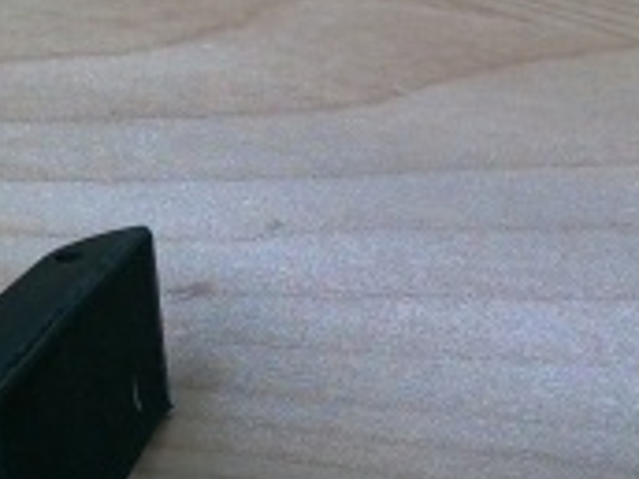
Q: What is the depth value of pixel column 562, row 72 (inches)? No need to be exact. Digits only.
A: 5
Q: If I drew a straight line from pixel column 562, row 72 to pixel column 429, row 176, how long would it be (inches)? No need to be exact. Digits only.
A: 1
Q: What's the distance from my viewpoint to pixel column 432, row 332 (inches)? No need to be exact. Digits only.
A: 4
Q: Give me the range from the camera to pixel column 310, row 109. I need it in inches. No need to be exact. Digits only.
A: 5
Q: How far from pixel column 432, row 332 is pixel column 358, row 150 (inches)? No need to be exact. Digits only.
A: 1
